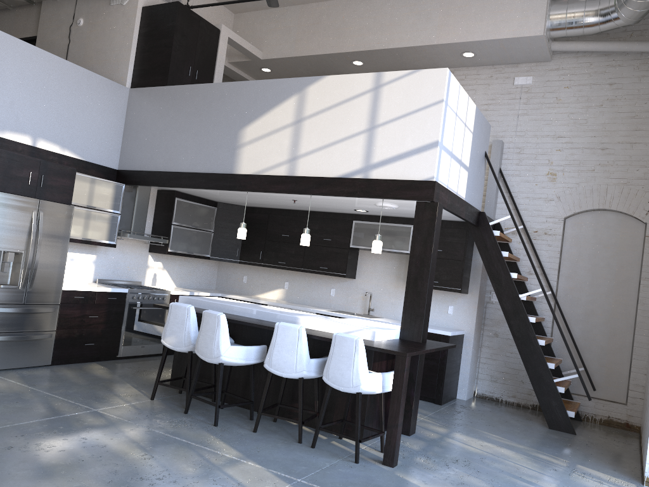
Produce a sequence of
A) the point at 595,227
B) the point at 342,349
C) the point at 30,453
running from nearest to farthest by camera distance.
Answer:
1. the point at 30,453
2. the point at 342,349
3. the point at 595,227

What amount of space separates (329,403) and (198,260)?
466cm

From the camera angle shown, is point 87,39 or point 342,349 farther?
point 87,39

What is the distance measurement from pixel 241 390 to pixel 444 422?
85.8 inches

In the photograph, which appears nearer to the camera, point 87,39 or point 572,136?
point 572,136

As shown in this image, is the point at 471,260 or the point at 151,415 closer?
the point at 151,415

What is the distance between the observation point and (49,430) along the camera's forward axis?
410cm

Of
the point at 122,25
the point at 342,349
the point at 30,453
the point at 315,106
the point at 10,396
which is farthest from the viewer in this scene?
the point at 122,25

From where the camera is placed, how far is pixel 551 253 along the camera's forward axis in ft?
24.0

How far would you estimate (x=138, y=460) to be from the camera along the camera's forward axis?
374cm

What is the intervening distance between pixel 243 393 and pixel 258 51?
5.61 m

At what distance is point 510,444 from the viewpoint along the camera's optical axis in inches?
212

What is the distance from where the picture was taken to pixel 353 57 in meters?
8.30

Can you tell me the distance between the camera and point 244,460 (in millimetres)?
4009

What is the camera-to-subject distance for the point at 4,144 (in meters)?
6.08

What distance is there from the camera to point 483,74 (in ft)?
26.2

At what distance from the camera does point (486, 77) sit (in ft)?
26.1

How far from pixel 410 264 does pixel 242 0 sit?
4.58m

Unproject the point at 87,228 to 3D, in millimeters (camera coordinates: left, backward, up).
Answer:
(2838, -6721, 282)

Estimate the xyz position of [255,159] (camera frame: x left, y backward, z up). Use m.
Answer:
(0.79, -6.37, 1.05)

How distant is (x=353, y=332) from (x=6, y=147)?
431cm

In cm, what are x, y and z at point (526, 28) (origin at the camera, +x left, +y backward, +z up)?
(-249, -694, 276)

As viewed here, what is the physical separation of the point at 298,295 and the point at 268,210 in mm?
1394
